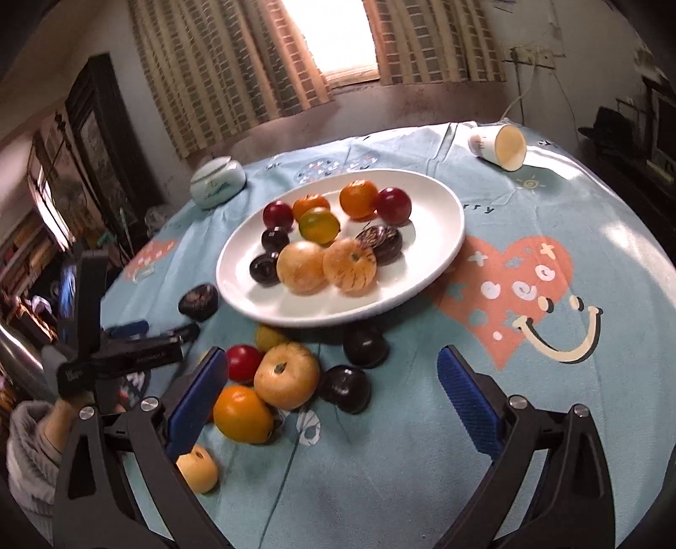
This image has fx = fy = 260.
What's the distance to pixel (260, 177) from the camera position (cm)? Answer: 54.7cm
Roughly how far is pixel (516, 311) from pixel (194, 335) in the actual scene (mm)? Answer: 289mm
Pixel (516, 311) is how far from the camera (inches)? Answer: 6.2in
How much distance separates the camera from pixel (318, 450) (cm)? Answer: 13.4cm
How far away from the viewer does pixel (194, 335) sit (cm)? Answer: 23.2cm
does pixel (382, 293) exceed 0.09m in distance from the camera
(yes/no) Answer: Yes
